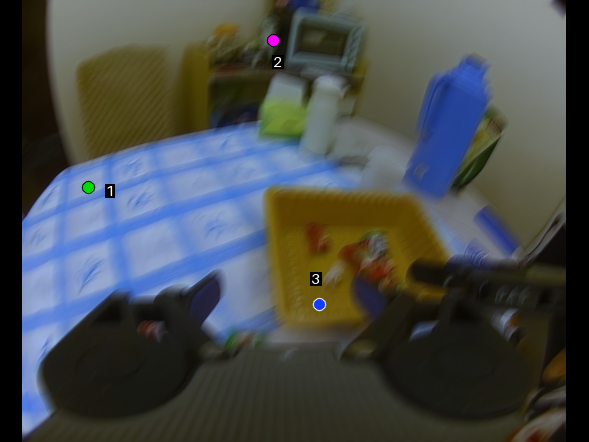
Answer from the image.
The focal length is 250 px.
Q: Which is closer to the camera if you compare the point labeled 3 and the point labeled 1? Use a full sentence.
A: Of the point labeled 3 and the point labeled 1, the one in front from the camera's view is the point labeled 3.
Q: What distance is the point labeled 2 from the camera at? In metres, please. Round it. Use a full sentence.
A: The camera's distance to the point labeled 2 comes out to 1.07 m.
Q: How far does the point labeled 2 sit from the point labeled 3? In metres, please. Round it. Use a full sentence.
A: The estimated distance from the point labeled 2 to the point labeled 3 is 1.26 m.
